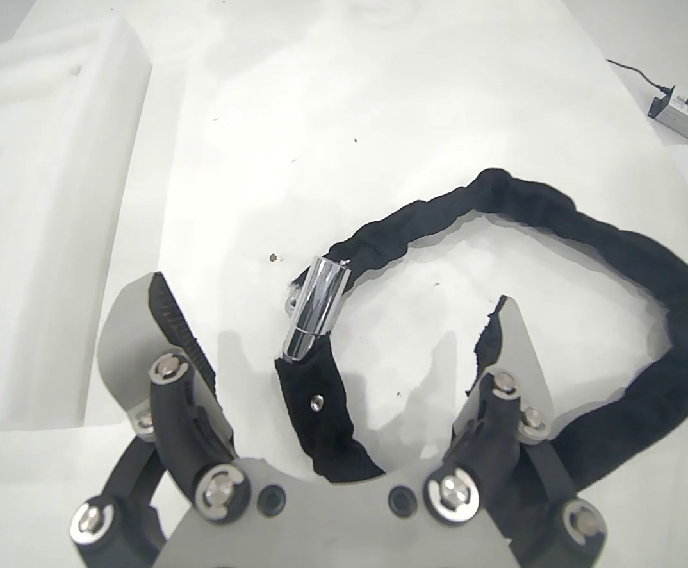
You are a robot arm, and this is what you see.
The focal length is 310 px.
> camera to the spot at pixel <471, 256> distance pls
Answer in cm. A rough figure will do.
18 cm from the camera.
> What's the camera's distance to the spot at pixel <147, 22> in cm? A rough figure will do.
It's about 29 cm away.
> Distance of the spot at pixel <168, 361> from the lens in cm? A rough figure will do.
About 8 cm from the camera.
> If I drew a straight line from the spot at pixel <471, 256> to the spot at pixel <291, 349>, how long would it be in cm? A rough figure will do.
Roughly 12 cm.
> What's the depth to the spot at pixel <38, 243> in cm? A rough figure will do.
Its depth is about 16 cm.
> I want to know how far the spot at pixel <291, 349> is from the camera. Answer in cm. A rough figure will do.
Depth: 14 cm.
